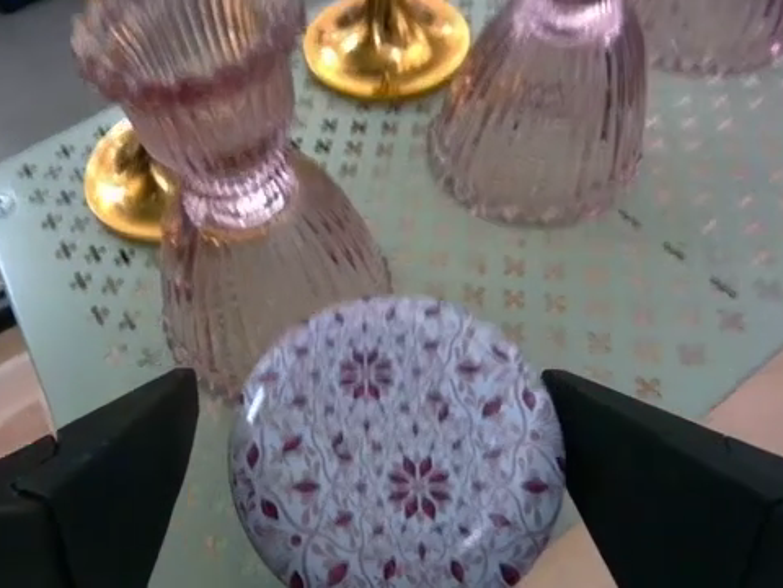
Where does the round patterned holder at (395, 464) sit laterally compared with the fingertips? Reply in plain English. 2mm to the right to line up with the round patterned holder.
